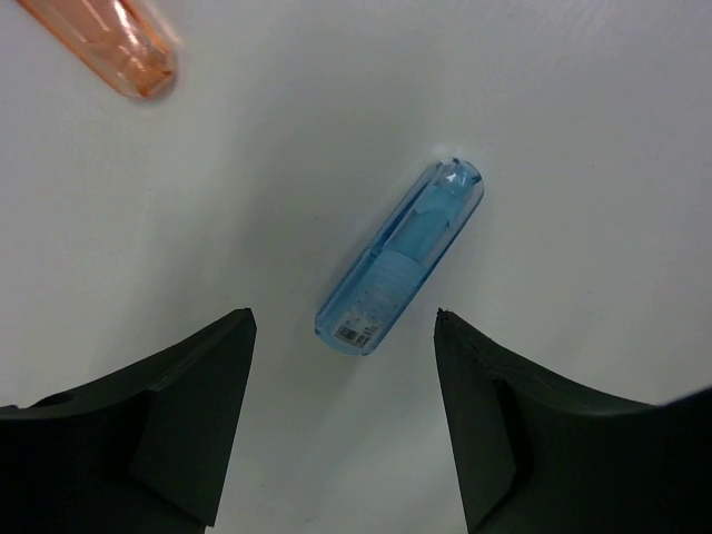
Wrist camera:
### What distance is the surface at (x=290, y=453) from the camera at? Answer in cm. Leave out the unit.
21.3

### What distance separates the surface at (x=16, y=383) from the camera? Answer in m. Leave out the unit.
0.187

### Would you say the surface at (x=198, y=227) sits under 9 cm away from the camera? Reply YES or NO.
NO

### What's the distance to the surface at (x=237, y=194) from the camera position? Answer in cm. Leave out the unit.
15.0

